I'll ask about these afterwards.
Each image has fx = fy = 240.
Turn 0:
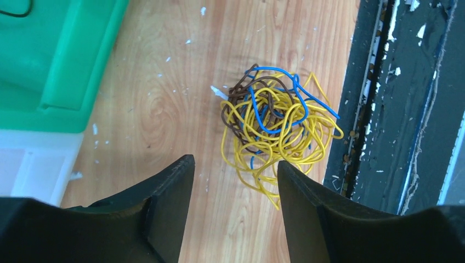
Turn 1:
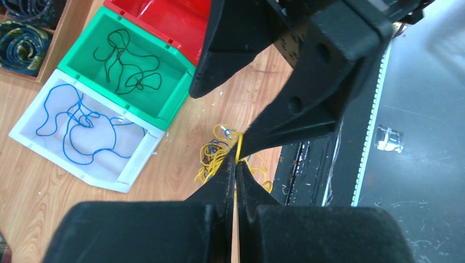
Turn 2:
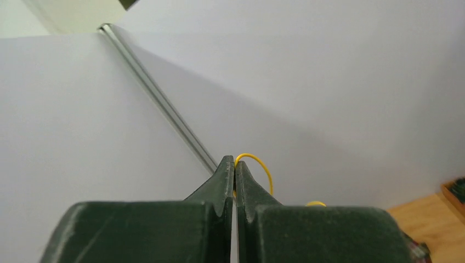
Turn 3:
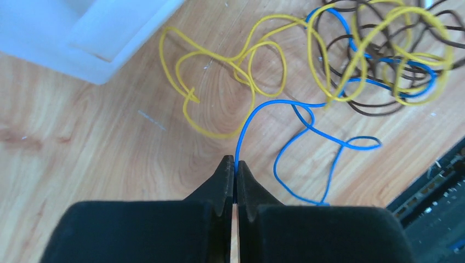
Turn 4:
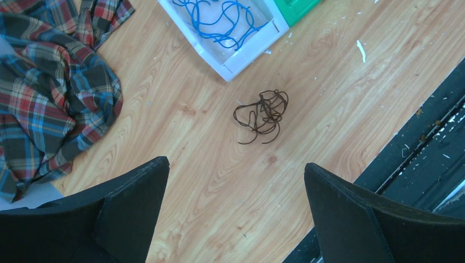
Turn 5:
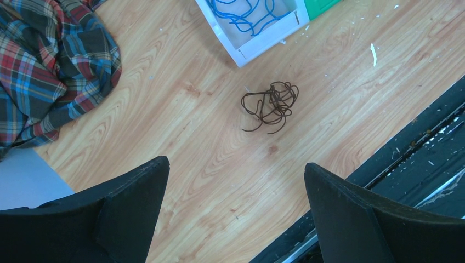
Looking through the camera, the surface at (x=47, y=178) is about 19.5 inches away.
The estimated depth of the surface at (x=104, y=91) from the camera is 16.5 inches.
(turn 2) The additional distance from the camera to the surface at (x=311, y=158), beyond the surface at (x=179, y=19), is 4.6 inches.
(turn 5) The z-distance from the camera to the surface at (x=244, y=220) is 16.5 inches.
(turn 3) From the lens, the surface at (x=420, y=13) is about 5.3 inches away.
